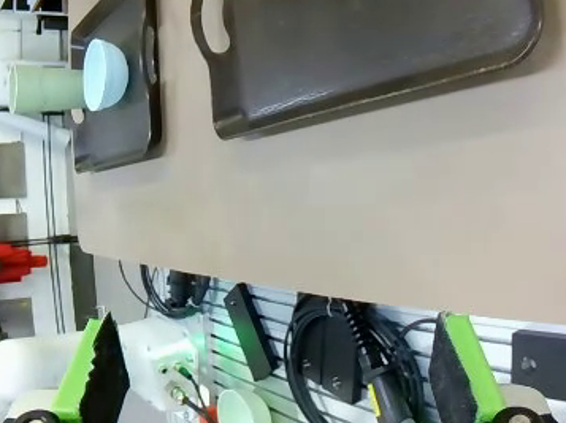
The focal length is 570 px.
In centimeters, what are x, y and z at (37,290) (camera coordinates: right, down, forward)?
(-184.2, 62.2, 406.3)

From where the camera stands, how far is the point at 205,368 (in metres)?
1.034

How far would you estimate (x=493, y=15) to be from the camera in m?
0.353

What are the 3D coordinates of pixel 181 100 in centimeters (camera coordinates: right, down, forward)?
(-13.2, -14.4, 73.6)

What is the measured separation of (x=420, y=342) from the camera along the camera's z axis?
636 mm

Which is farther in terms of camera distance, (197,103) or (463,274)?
(197,103)

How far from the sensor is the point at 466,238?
1.304ft

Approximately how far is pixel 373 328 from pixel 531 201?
359mm

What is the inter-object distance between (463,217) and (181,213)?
443 millimetres

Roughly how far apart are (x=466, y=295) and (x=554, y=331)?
0.144 meters

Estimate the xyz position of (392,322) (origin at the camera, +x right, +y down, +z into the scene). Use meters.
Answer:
(0.129, 0.132, 0.666)

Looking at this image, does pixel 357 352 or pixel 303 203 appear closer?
pixel 303 203

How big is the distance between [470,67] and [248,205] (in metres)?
0.313

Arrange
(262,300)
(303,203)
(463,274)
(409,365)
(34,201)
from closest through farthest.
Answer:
1. (463,274)
2. (303,203)
3. (409,365)
4. (262,300)
5. (34,201)

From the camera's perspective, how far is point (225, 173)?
0.656m

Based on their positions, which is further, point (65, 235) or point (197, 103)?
point (65, 235)

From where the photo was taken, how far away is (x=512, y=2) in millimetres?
340

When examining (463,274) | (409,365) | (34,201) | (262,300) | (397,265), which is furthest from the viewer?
(34,201)

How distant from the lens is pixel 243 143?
622 millimetres

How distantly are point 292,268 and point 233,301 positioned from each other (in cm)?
37.6

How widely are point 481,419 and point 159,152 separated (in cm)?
74.1

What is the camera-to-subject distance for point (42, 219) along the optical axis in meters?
4.019

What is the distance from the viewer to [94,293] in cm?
402.1
